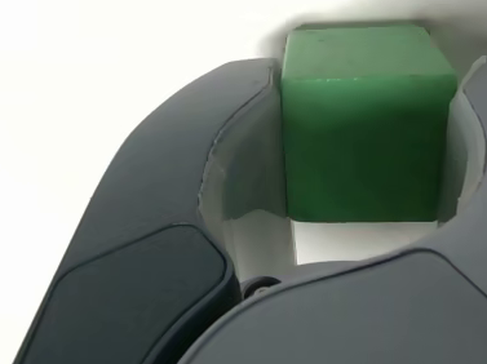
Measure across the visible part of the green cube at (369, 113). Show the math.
Real size ≈ 5.3 cm
Edge pixels: (369, 27), (369, 221)
Apparent size = 221 - 27 = 194 px
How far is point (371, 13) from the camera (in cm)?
15.6
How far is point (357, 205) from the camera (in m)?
0.12
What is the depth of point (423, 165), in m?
0.11
